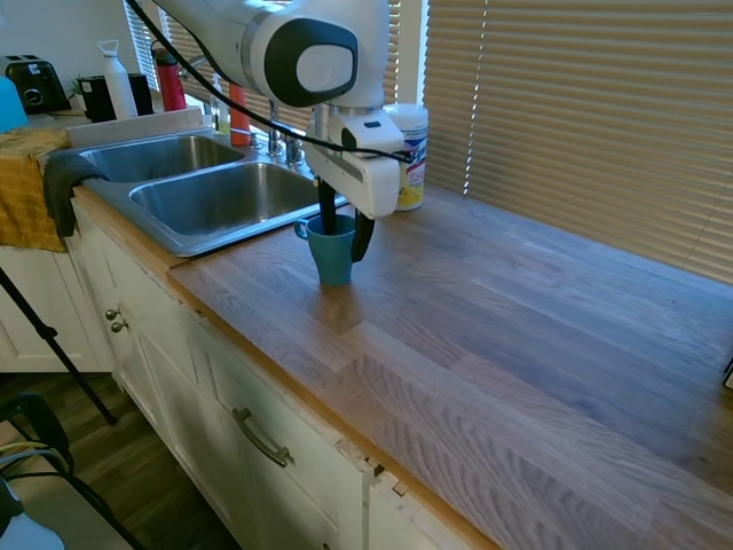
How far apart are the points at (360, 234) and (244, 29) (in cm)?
27.5
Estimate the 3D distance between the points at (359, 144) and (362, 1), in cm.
14.4
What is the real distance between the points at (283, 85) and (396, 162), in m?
0.160
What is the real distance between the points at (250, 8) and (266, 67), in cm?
8.6
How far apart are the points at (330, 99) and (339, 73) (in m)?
0.029
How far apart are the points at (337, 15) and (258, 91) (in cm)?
11.3
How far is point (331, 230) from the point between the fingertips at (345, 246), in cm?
4.1
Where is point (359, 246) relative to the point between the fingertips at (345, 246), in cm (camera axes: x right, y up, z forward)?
2.2, -0.4, -5.8
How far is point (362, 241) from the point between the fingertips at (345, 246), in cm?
6.8
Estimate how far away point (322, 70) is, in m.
0.459
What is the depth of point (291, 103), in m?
0.472
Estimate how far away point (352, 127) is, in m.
0.528
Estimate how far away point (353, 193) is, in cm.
58.6
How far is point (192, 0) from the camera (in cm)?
46.3
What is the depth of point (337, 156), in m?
0.603
